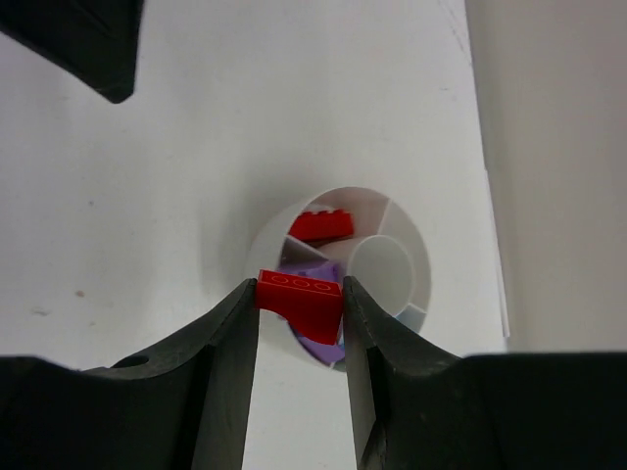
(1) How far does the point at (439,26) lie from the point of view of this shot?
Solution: About 52.9 cm.
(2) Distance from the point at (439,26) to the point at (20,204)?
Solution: Around 53.1 cm, point to point.
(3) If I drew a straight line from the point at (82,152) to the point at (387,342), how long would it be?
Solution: Roughly 30.7 cm.
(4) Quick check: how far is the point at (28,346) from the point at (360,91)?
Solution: ~39.4 cm
